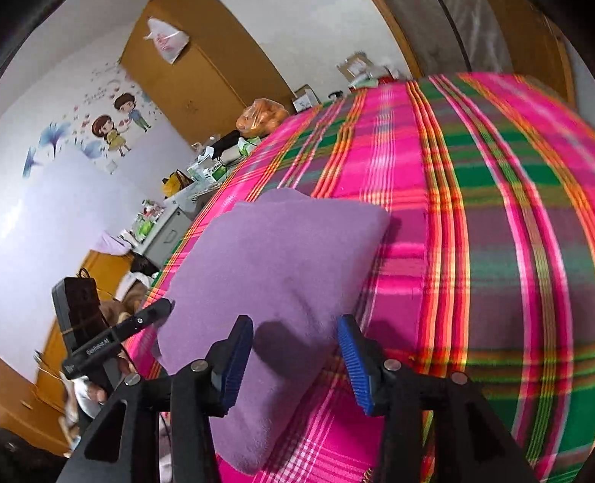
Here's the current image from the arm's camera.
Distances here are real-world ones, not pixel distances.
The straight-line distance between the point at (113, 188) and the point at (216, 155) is 939 mm.
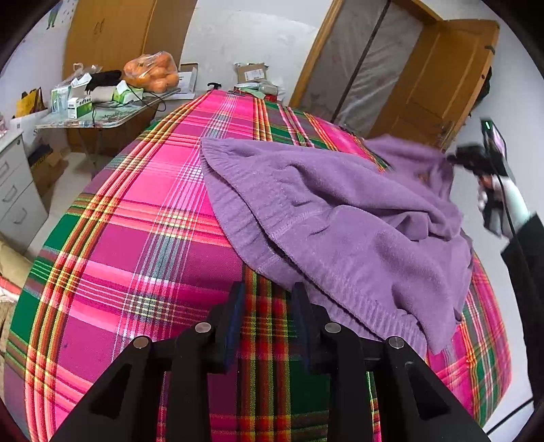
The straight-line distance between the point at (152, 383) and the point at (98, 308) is 73 mm.
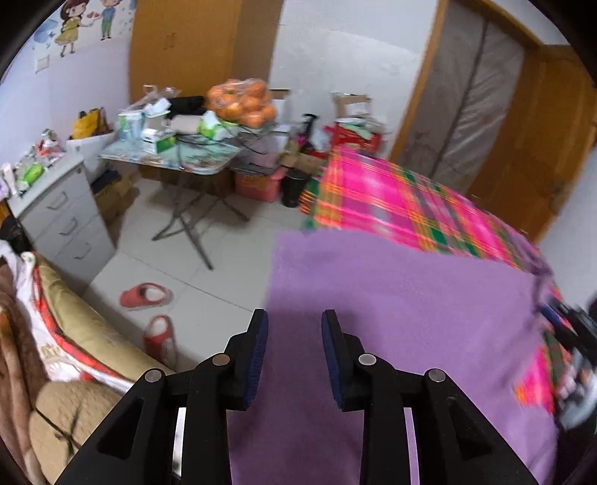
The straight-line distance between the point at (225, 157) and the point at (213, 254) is 583 mm.
